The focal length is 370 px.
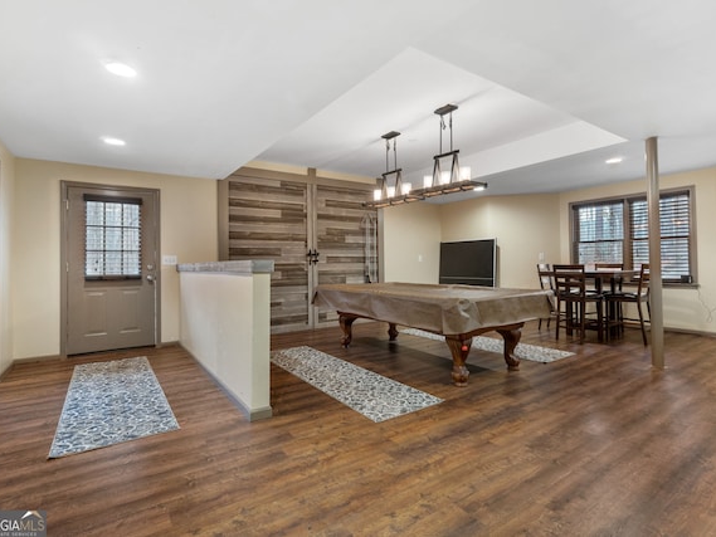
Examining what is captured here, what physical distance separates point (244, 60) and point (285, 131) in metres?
1.12

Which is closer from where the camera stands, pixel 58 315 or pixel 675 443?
pixel 675 443

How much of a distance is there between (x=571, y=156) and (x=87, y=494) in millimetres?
5124

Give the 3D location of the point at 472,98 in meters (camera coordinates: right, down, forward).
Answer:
(1.07, -1.59, 3.43)

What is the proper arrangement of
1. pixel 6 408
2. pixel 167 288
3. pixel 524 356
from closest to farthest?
pixel 6 408
pixel 524 356
pixel 167 288

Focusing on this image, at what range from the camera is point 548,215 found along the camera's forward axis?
671 centimetres

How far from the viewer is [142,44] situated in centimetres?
208

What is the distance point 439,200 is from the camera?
7304 mm

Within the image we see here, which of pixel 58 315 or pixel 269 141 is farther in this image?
pixel 58 315

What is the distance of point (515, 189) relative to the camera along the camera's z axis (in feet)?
20.4

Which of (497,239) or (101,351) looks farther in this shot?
(497,239)

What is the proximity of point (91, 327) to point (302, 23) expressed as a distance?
4390mm

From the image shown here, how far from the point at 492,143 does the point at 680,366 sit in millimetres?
3238

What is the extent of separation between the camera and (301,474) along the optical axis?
189cm

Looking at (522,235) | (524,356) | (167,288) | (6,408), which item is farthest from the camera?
(522,235)

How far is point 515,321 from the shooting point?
10.4ft

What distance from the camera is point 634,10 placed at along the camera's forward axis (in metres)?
1.88

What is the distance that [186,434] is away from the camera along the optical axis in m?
2.36

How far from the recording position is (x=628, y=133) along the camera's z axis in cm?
359

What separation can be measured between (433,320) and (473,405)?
2.31ft

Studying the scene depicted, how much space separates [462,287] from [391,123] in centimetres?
199

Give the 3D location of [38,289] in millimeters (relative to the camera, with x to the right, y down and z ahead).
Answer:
(-3575, 238, 4276)

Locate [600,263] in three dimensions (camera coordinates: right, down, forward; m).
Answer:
(3.96, -0.08, 5.92)
